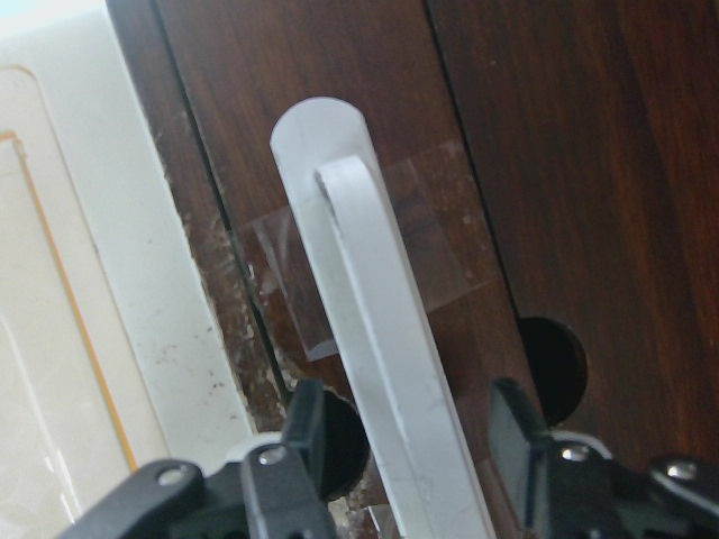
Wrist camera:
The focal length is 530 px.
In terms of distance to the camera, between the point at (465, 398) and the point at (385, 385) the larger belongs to the point at (465, 398).
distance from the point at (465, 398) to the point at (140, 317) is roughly 11.1 cm
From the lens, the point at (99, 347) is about 17.0 cm away.
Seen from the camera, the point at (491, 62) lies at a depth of 17.2 cm.
